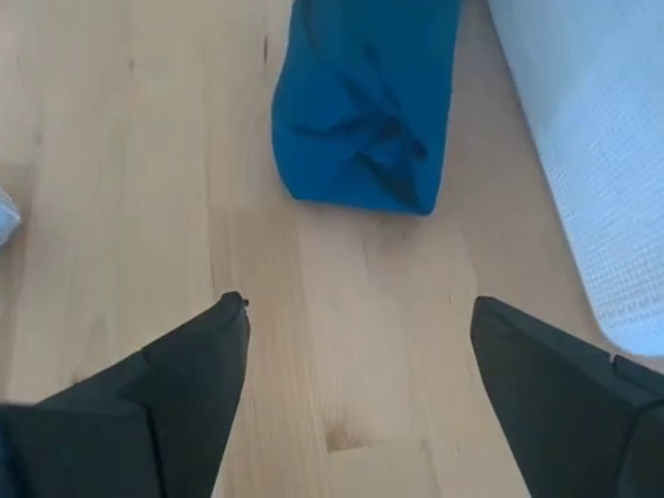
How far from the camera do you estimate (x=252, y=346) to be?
0.708 feet

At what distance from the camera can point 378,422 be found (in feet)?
0.680

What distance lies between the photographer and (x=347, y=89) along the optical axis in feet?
0.677

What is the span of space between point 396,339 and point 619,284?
0.115 m

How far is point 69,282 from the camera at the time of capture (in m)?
0.219

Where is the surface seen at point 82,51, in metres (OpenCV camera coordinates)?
(-0.164, -0.129, 0.286)

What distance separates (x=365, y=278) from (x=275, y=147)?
84 mm

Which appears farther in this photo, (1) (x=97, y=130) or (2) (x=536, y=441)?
(1) (x=97, y=130)

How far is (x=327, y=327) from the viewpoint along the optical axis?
0.225 m

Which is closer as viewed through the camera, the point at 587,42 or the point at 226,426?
the point at 226,426

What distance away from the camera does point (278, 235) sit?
24.4 centimetres

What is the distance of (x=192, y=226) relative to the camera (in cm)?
24.0

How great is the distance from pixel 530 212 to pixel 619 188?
0.053 metres

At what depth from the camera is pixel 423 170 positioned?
22.1 centimetres

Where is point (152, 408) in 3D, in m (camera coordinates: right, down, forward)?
(-0.024, 0.021, 0.059)

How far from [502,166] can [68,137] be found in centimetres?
26.4

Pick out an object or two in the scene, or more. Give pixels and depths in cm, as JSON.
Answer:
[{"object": "dark blue cloth", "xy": [363, 103], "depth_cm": 20.8}]

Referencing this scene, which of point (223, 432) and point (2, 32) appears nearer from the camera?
point (223, 432)
